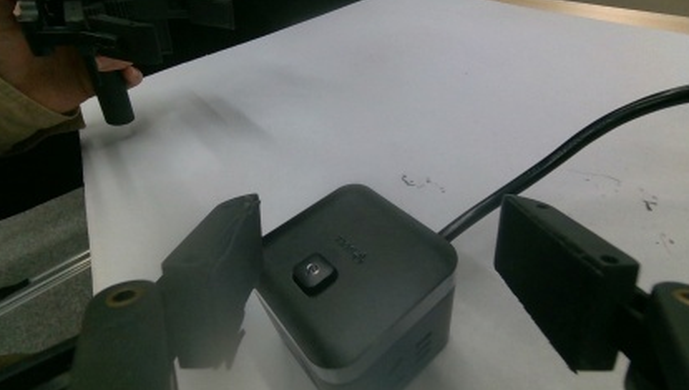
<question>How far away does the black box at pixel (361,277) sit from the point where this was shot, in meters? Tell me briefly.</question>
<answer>Estimated at 0.117 m.</answer>
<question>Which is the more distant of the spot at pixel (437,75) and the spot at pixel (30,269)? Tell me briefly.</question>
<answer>I'd go with the spot at pixel (30,269).</answer>
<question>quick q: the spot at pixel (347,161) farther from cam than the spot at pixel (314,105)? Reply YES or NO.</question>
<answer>NO</answer>
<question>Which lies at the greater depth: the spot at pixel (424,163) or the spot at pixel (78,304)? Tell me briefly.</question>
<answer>The spot at pixel (78,304) is farther.</answer>
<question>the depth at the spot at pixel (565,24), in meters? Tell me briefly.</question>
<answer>0.374 m.</answer>
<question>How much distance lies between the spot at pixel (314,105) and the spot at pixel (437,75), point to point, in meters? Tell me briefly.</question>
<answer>0.118 m or so.</answer>
